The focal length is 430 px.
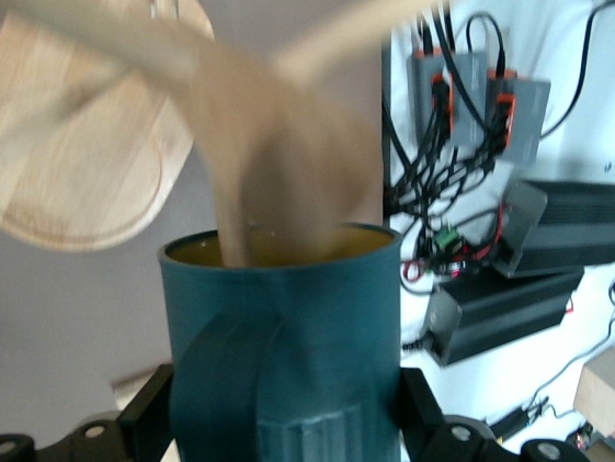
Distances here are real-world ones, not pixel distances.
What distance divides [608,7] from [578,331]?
0.659m

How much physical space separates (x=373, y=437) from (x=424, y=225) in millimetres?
417

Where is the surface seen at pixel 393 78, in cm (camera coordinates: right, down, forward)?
(8.1, -14.4, 40.2)

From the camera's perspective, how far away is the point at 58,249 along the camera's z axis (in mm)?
346

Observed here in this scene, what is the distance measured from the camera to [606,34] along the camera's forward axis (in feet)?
1.607

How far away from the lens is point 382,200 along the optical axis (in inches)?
18.17

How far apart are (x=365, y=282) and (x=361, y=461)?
0.170 feet

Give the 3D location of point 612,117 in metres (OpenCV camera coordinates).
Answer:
(0.417, -0.154, 0.568)

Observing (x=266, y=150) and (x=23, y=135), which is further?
(x=23, y=135)

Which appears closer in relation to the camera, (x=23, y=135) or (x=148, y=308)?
(x=23, y=135)

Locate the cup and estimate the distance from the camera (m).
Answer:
(292, 329), 0.101 m

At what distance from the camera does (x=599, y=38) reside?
19.21 inches

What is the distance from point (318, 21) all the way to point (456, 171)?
22.6 centimetres

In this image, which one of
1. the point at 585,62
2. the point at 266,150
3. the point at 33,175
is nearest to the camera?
the point at 266,150

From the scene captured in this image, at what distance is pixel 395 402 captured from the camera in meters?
0.132

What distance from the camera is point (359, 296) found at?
0.352 feet

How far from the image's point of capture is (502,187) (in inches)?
21.33

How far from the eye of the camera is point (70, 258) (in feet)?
1.161
